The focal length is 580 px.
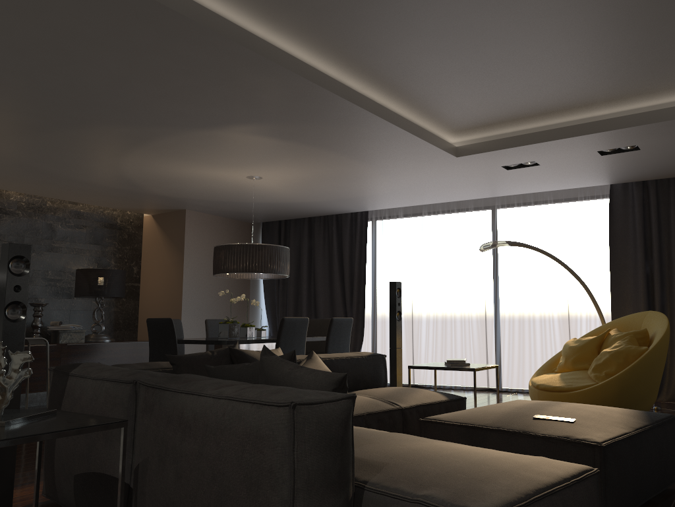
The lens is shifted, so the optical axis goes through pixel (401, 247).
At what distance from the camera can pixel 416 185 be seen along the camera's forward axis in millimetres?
6778

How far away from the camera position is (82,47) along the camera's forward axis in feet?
11.0

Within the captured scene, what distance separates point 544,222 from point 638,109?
2.85 metres

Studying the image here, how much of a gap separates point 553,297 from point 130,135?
17.0 feet

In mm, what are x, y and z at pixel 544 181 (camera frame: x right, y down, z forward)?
(1640, -755, 6654)

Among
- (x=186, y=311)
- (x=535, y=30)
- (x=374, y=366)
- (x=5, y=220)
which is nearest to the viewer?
(x=535, y=30)

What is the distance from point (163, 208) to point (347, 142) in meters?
4.05

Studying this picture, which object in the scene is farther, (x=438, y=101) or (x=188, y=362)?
(x=438, y=101)

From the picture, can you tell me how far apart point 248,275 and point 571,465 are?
4727mm

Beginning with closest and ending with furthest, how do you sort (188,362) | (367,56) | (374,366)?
(188,362) < (367,56) < (374,366)

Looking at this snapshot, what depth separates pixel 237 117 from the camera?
4.52m

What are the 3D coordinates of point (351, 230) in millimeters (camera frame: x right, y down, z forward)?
(-756, -266, 8729)

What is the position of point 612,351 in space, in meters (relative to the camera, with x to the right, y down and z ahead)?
(1.75, 0.86, 4.80)

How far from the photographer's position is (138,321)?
27.6 ft

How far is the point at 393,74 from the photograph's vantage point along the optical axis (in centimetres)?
420

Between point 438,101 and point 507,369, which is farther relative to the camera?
point 507,369

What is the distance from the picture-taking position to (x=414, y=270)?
837 cm

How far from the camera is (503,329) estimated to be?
7686mm

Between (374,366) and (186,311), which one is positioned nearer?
(374,366)

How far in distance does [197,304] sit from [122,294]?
0.99 metres

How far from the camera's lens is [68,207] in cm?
770

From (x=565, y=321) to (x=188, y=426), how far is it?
6.01 m

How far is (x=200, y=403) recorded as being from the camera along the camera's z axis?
2.05 metres
